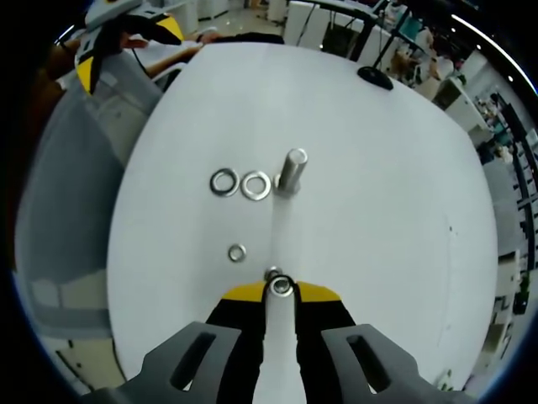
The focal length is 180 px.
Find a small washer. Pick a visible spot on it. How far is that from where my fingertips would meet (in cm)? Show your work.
Where the fingertips would meet: pixel (280, 287), depth ≈ 12.5 cm
Small washer: pixel (255, 174), depth ≈ 20.8 cm
Forward = object depth - fingertip depth = 20.8 - 12.5 = 8.3 cm
Right of the fingertips ≈ -2.8 cm
Down from the fingertips ≈ -9.9 cm
Straight-line distance = √(forward² + right² + down²) = √(8.3² + (-2.8)² + (-9.9)²) = 13.2 cm
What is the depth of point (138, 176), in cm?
19.3
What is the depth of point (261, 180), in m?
0.207
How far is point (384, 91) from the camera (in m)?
0.324
